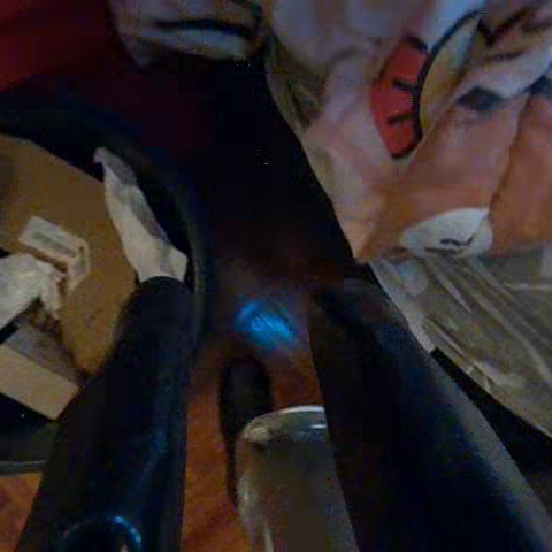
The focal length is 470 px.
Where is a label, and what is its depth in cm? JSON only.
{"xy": [43, 236], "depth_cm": 40.2}
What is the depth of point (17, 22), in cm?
29.3
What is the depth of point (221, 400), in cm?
63.1
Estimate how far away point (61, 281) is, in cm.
40.7
